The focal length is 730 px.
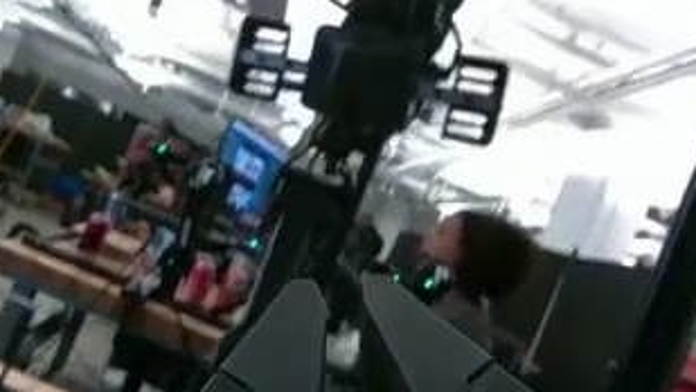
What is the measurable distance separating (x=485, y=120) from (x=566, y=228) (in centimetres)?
481.2

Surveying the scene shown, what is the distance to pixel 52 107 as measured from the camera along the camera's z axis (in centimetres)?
514.9

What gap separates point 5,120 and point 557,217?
396.4 centimetres

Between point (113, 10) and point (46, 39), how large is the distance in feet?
1.799

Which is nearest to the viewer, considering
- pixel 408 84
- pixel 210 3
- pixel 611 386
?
pixel 408 84

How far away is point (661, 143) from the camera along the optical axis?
5092 mm

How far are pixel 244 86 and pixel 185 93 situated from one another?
195.11 inches

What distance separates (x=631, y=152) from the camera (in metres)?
5.112

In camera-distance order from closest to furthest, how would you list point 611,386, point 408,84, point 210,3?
1. point 408,84
2. point 611,386
3. point 210,3

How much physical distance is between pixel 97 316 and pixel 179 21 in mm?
3933

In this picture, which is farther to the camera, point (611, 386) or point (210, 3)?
point (210, 3)

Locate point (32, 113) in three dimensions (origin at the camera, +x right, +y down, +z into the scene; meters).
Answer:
(-2.321, -0.606, 5.125)

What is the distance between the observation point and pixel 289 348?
0.080 metres

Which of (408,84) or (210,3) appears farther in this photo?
(210,3)

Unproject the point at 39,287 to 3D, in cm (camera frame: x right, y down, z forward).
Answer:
(-74.5, 22.1, 168.6)

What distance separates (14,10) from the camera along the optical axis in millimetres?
5090

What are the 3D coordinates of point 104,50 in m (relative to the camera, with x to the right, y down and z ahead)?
(-1.797, -1.073, 5.200)

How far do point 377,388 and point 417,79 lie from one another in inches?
16.80

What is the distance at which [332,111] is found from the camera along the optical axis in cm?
48.3

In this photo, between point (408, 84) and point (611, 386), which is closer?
point (408, 84)

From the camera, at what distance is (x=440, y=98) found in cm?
50.7

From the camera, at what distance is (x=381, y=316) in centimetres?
9.2

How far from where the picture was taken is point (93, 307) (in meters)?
1.702
